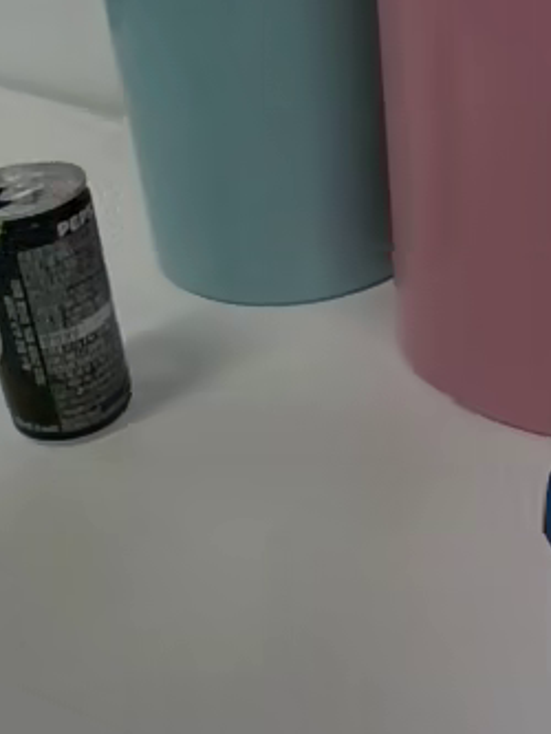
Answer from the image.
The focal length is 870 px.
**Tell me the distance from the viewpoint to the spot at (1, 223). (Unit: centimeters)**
29.5cm.

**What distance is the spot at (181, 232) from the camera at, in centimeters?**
42.8cm.

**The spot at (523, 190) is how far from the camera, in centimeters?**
28.1cm.

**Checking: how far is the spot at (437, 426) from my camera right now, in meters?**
0.343m.

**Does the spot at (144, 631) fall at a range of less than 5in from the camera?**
Nope.

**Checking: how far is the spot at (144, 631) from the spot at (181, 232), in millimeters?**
212mm.

